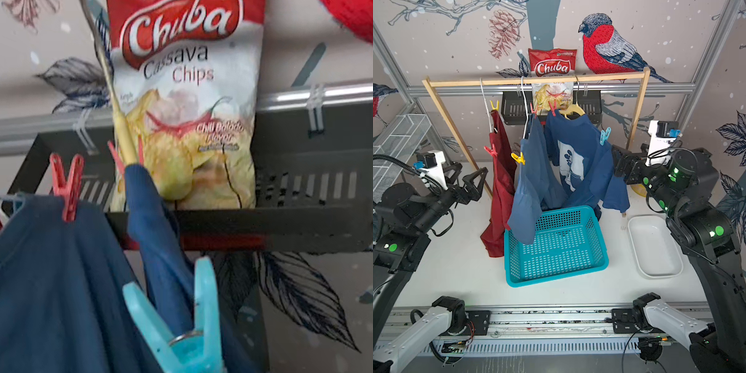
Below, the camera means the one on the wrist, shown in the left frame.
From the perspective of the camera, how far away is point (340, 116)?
1.623ft

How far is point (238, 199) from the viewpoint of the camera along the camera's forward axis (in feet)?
1.55

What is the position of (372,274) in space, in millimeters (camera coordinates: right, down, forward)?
(253, 114, 644)

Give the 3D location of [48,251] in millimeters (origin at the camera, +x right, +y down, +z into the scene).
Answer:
(-110, 52, 399)

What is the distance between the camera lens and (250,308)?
73.5cm

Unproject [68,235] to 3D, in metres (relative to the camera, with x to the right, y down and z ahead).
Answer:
(-0.100, 0.042, 0.425)

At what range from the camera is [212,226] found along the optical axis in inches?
18.13

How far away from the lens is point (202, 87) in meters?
0.49

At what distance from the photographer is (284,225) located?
0.44 meters

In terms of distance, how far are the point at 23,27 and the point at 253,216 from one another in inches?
15.46

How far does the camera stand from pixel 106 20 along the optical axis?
0.61 meters

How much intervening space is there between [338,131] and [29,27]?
15.59 inches

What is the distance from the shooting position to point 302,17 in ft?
1.76

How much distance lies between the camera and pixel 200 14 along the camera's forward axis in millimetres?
503
